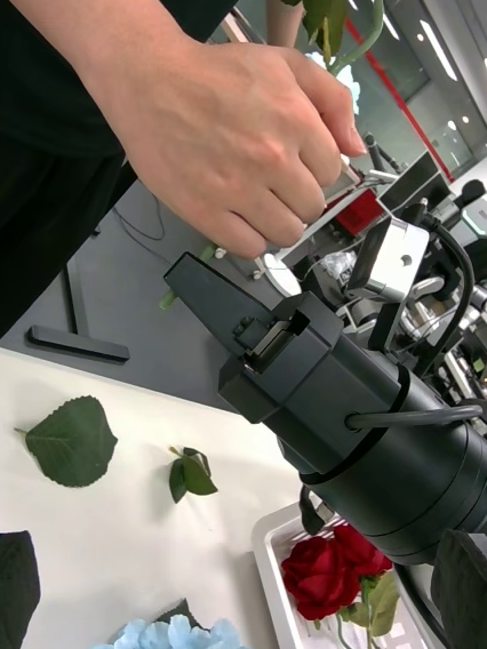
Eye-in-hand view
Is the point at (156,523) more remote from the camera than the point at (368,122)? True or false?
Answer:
false
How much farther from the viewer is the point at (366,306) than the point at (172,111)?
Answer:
2.086 meters
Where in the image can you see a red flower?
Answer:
(334,570)
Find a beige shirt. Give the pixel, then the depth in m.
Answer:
I can't find the beige shirt in this picture.
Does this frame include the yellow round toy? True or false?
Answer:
false
